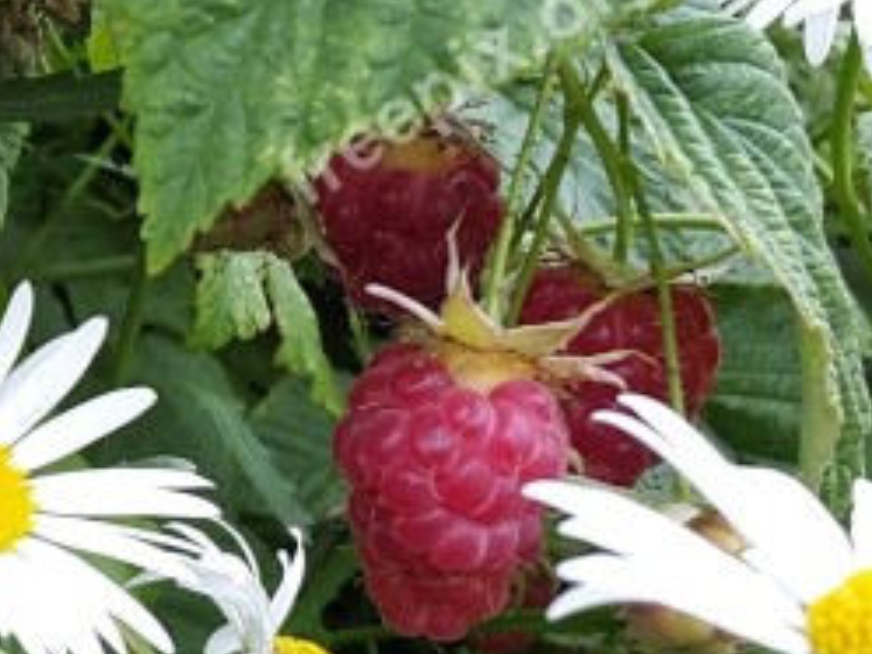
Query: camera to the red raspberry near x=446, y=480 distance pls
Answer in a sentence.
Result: The distance from the camera to the red raspberry near x=446, y=480 is 10.3 inches.
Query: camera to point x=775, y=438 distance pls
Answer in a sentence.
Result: The distance from the camera to point x=775, y=438 is 13.0 inches.
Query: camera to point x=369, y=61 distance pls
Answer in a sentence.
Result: The distance from the camera to point x=369, y=61 is 8.2 inches.
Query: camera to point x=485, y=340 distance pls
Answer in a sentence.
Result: The distance from the camera to point x=485, y=340 is 10.7 inches.
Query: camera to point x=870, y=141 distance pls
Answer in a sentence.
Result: The distance from the camera to point x=870, y=141 is 14.0 inches.
